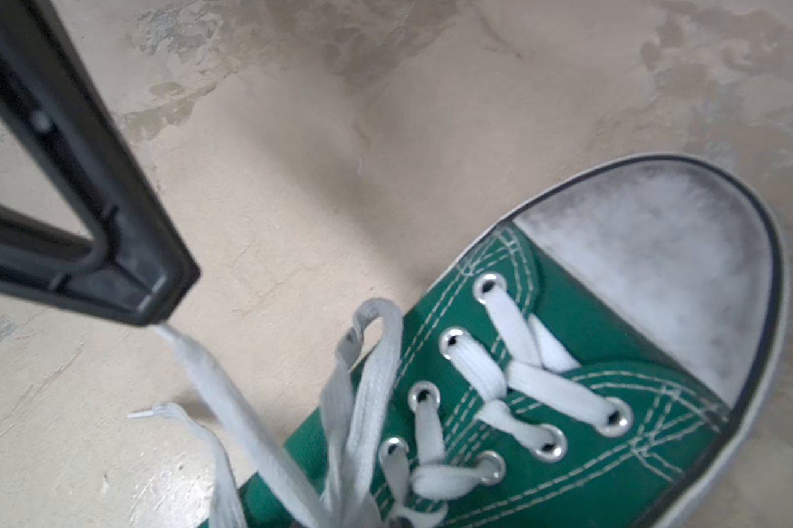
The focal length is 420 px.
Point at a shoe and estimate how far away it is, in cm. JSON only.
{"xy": [545, 420], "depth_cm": 10.8}
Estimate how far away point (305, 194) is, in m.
0.203
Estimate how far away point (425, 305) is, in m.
0.128
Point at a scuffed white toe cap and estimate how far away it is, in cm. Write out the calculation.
Location: (655, 228)
Opposite edges: (619, 316), (734, 179)
Size in the image = sqrt((734 - 619)**2 + (316 - 179)**2) = 179 px
Real size ~ 4.8 cm
Distance from the camera = focal length * real size / size in the image = 420 * 4.8 / 179 = 11.3 cm
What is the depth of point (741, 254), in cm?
10.5
